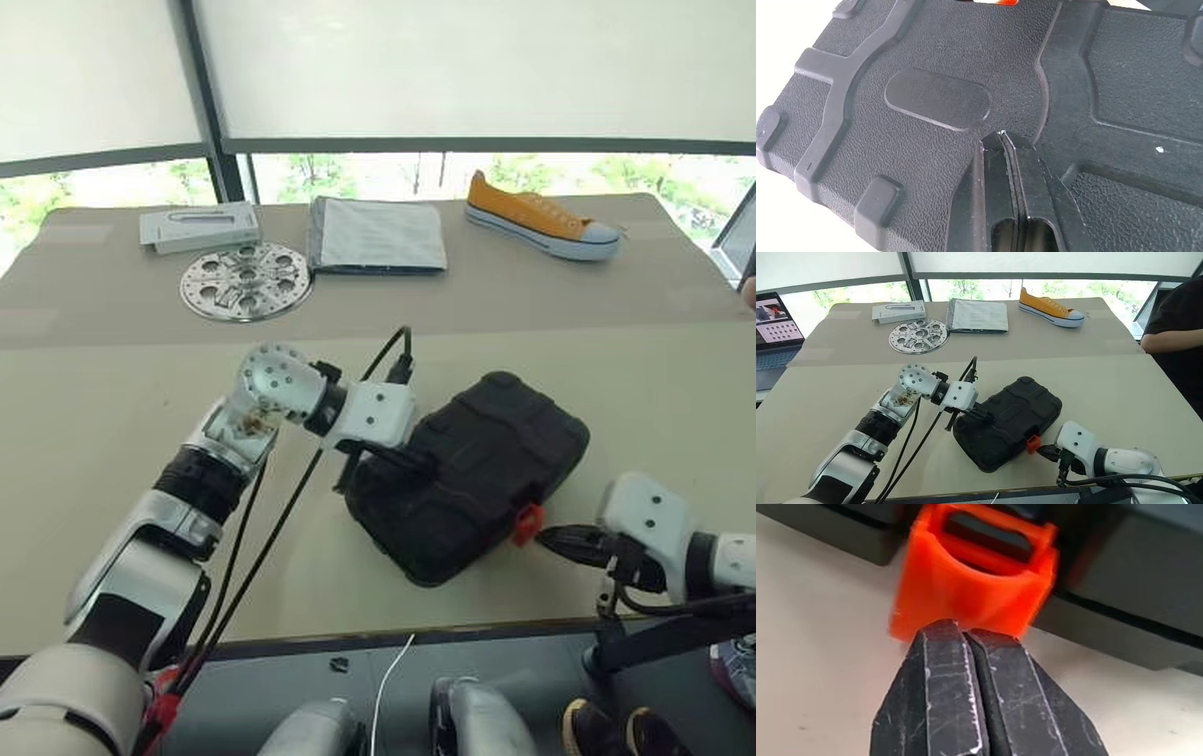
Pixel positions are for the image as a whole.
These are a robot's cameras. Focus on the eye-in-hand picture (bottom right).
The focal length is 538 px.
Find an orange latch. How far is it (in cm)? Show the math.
Location: (975, 567)
Endpoints: (906, 558), (1050, 591)
Size in pixels = √((1050 - 906)² + (591 - 558)²) = 148 px
Real size ≈ 2.6 cm
Depth = focal length · real size / size in pixels = 538 · 2.6 / 148 = 9.5 cm
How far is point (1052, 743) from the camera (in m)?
0.06
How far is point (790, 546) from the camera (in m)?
0.14
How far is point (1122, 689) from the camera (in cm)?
13.1
